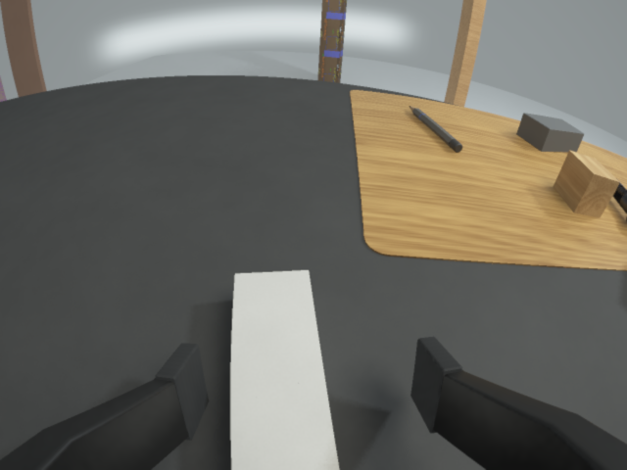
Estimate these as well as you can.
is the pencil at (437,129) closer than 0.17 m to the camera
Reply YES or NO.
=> NO
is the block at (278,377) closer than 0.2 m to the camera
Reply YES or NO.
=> YES
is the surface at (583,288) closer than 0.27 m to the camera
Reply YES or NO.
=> YES
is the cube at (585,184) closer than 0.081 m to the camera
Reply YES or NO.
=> NO
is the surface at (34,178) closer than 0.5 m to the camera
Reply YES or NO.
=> YES
